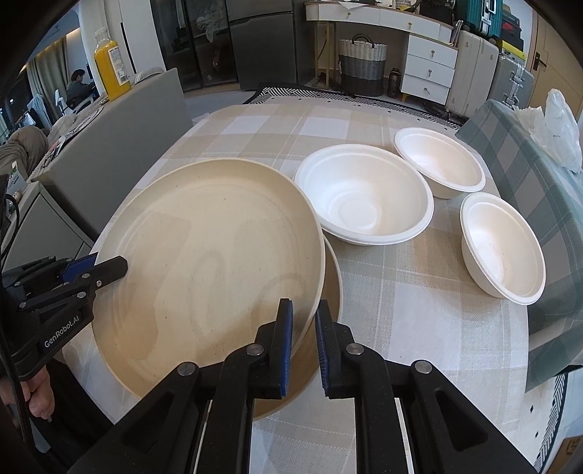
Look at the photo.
- Which object lies further away from the lens, the small bowl at <439, 162> or the spot at <443, 100>? Reply in plain English.
- The farther one is the spot at <443, 100>.
- Depth to the large bowl at <364, 197>, please. Reply in plain English.
- The depth is 26.3 cm.
- What's the length of the vector from the spot at <203, 312> to the large bowl at <364, 197>? Reply in plain English.
- 21.9 cm or so.
- How long would a straight line from the small bowl at <439, 162> to the spot at <230, 125> be? Reply in plain English.
- Approximately 41.0 cm.
